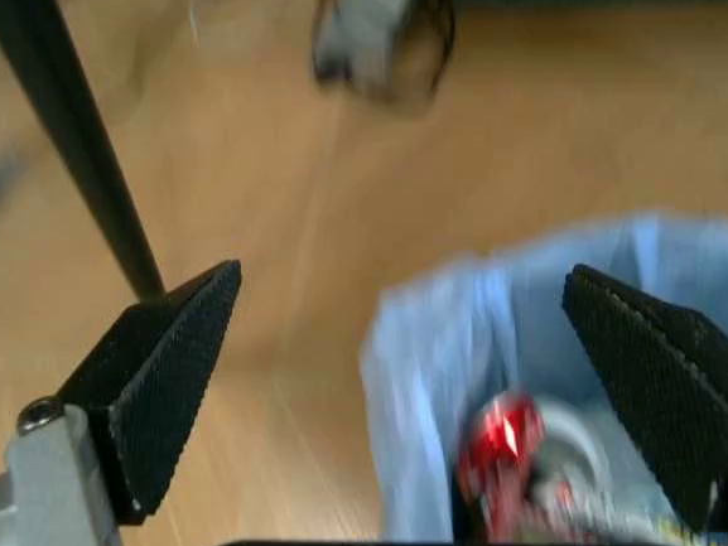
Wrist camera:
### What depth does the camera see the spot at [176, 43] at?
92.3 centimetres

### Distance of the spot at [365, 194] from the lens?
61.5 centimetres

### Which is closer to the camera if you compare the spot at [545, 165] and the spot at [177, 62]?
The spot at [545, 165]

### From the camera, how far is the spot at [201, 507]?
44.7 centimetres

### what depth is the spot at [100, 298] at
61.0 centimetres

